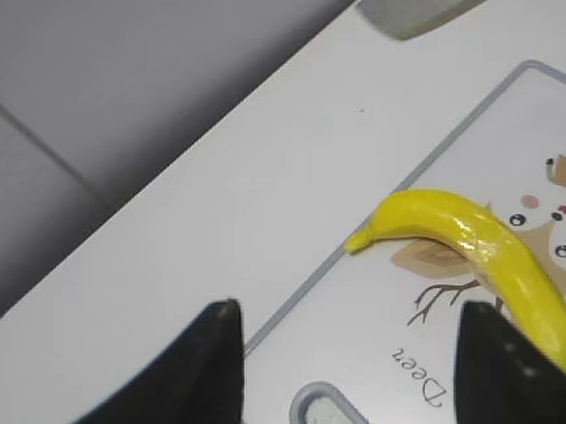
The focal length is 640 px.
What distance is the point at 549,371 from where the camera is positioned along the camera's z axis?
3.55 inches

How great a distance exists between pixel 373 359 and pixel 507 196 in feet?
0.51

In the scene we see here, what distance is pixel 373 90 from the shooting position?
57.4 cm

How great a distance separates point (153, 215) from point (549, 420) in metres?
0.54

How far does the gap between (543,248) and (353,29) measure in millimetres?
297

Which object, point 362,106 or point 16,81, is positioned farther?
point 362,106

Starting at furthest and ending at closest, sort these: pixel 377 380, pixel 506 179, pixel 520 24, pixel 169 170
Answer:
pixel 169 170
pixel 520 24
pixel 506 179
pixel 377 380

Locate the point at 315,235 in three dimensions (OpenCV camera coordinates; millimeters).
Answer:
(26, 19, 519)

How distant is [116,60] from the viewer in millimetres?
544

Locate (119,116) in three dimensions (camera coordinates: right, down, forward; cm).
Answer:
(-14.4, -8.5, 58.0)

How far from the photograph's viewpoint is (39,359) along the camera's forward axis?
55.7 cm

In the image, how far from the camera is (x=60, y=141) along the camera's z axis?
55.9 centimetres

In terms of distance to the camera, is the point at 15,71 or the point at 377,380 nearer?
the point at 377,380

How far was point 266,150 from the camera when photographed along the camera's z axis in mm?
583

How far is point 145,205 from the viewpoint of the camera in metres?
0.60

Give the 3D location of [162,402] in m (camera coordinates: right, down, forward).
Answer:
(-0.015, 0.024, 0.086)

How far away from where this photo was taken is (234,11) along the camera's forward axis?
587mm

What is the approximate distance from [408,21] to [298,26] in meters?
0.11

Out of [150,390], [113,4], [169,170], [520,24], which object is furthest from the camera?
[169,170]

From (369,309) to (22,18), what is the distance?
0.33 meters

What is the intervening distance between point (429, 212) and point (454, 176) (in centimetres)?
6.0

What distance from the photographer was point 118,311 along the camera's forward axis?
552mm

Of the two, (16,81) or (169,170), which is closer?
(16,81)
